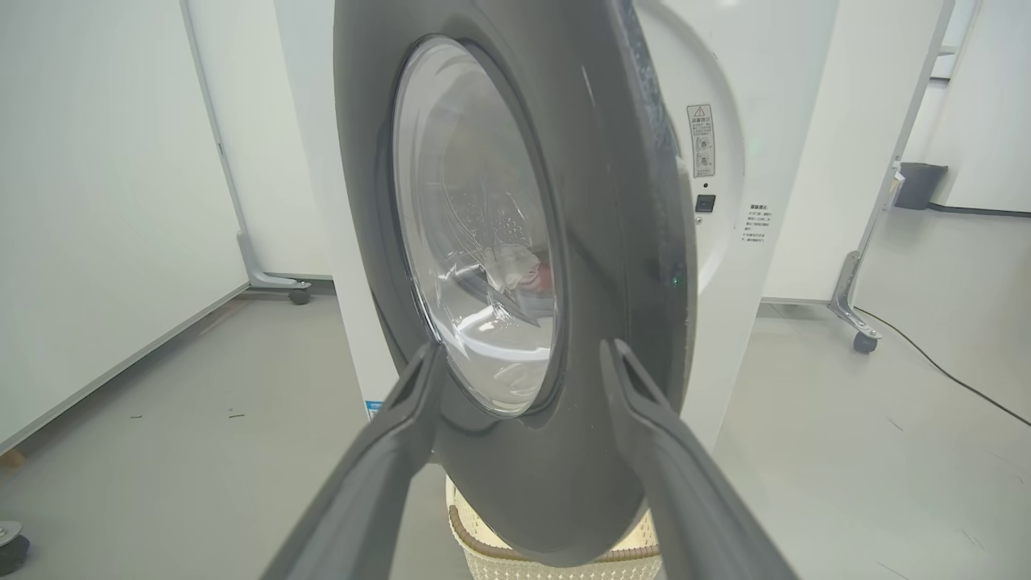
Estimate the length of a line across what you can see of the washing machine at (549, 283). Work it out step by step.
Actual size ~ 53.7 cm
Endpoints: (337, 283), (762, 283)
Apparent size = 762 - 337 = 425 px
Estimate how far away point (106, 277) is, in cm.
78.8
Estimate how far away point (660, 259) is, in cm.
11.4
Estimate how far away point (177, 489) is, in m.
0.618
